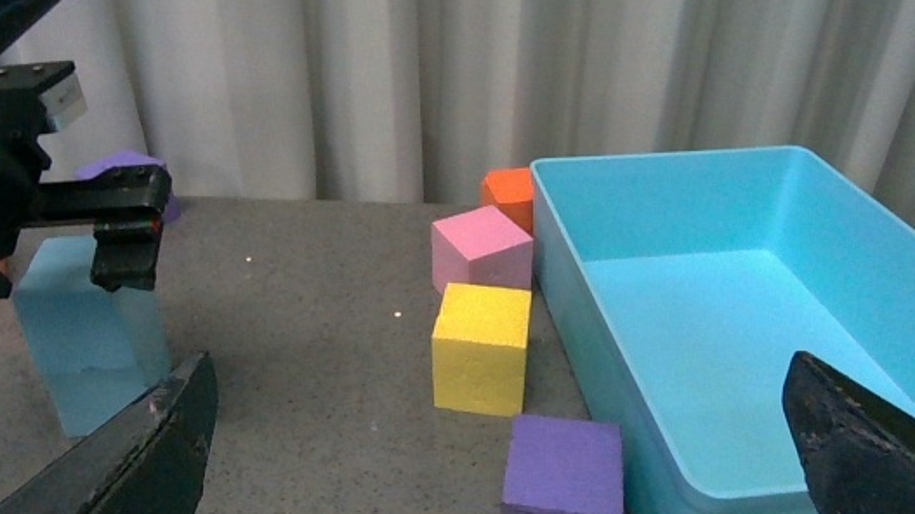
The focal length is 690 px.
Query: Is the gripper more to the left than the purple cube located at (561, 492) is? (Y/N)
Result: Y
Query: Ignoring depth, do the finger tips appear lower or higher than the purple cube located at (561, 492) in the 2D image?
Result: higher
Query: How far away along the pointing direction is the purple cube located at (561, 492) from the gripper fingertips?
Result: around 147 mm
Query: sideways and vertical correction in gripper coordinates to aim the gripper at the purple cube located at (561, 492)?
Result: right by 56 mm and down by 215 mm
